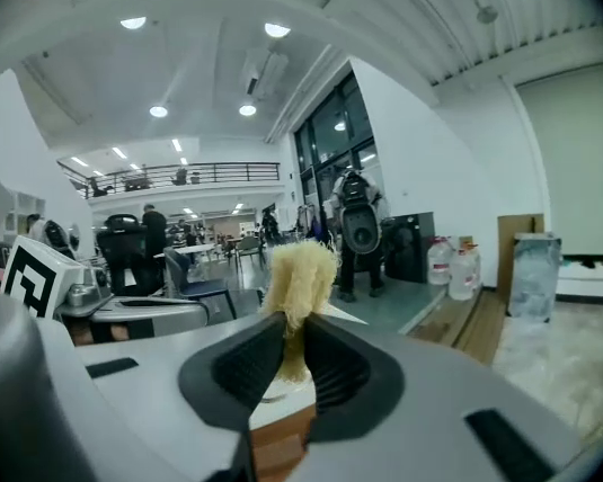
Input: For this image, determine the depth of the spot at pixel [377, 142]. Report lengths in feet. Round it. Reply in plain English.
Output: Roughly 8ft.
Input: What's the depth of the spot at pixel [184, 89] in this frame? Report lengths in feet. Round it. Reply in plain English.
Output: The depth is 9ft.
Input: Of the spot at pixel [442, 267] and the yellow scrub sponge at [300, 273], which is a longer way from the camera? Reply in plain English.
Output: The spot at pixel [442, 267] is more distant.
